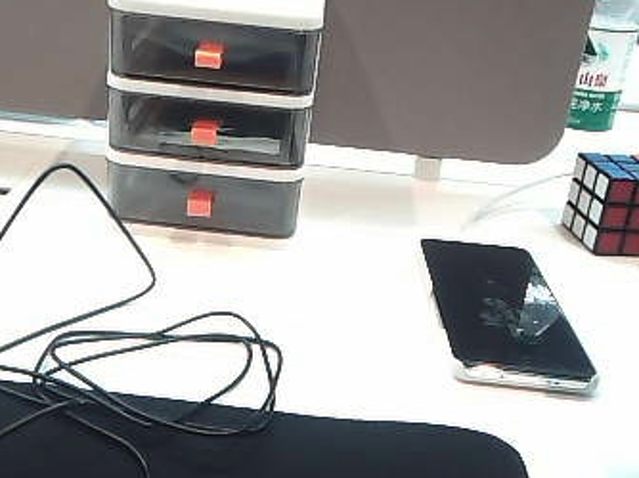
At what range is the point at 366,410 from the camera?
0.424 meters

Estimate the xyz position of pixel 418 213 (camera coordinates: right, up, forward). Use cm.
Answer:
(7.3, 1.9, 65.8)

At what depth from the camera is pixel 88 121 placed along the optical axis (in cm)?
71.3

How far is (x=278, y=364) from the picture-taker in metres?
0.448

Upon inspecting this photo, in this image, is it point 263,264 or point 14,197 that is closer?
point 263,264

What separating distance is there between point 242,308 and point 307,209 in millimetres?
160

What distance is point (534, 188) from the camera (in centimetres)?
73.3

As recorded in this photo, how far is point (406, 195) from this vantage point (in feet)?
2.257

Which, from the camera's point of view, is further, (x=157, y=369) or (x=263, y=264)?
(x=263, y=264)

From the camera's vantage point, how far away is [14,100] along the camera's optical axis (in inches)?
27.79

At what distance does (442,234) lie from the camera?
629 mm

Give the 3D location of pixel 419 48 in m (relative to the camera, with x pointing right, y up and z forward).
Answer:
(0.077, 0.148, 0.679)

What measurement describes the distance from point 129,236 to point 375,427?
23.6 cm

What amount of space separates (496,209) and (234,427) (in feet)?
1.173

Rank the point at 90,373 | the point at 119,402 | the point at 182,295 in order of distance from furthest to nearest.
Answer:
the point at 182,295
the point at 90,373
the point at 119,402

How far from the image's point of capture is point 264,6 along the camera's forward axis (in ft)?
1.709

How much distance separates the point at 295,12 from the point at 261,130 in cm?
7.6

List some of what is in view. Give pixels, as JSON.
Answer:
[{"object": "black cable", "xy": [111, 375]}]
